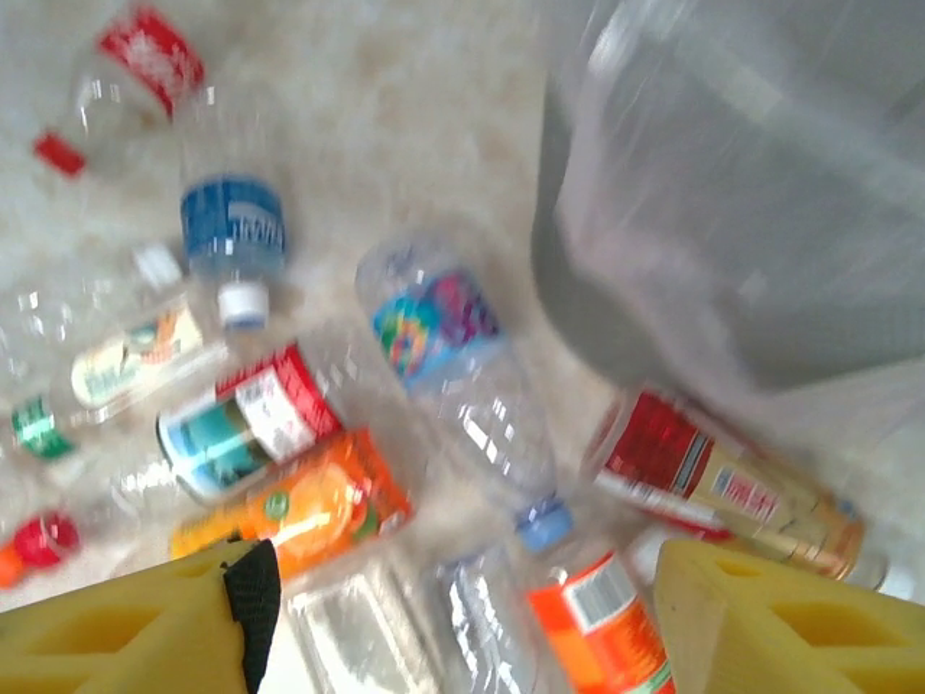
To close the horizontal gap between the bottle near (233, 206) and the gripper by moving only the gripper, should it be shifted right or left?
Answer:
left
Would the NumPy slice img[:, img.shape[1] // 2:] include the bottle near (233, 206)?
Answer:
no
